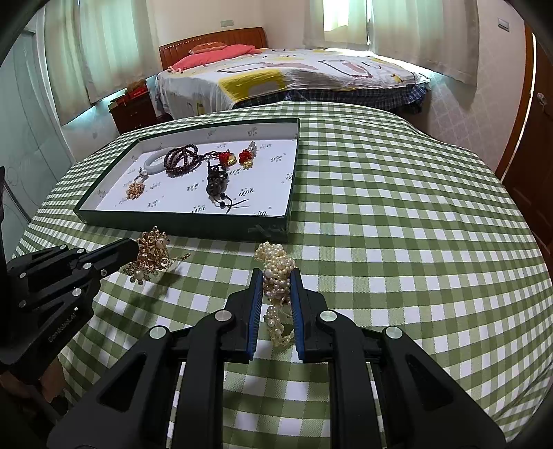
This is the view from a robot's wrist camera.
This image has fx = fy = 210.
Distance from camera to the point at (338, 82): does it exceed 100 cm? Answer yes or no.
no
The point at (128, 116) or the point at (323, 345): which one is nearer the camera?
the point at (323, 345)
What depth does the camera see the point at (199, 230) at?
about 19.6 cm
